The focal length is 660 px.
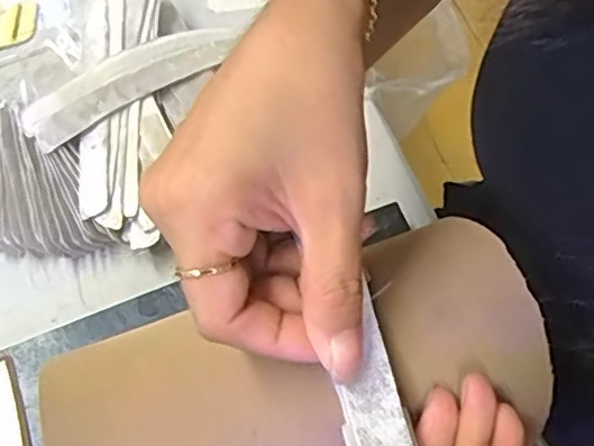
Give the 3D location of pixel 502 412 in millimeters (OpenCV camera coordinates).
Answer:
(73, 67, 232)

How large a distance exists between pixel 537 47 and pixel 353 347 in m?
0.117

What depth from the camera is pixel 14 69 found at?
0.500 metres

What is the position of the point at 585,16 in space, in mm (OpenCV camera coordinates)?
(90, -64, 216)

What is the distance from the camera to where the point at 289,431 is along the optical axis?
0.747 feet

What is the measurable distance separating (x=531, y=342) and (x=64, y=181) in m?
0.285

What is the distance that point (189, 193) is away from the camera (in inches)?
7.48

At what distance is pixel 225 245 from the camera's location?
19.5 cm

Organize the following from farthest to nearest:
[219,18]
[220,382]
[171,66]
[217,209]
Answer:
[219,18] → [171,66] → [220,382] → [217,209]

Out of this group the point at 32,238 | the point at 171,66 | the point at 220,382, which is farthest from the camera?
the point at 171,66

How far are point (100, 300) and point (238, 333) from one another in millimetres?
232

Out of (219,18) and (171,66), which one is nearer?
(171,66)

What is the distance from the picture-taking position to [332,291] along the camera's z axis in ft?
0.663

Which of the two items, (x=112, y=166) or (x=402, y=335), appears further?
(x=112, y=166)

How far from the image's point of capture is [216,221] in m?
0.192

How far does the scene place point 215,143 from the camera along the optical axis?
0.642 feet

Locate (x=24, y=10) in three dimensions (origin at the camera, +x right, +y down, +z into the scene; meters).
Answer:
(-0.213, -0.165, 0.524)

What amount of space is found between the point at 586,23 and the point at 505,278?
0.293 ft

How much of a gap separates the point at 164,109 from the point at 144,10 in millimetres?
72

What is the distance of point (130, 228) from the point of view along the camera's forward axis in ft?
1.322

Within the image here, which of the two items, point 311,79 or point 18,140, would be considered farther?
point 18,140

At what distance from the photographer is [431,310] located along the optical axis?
242mm

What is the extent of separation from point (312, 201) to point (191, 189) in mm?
37
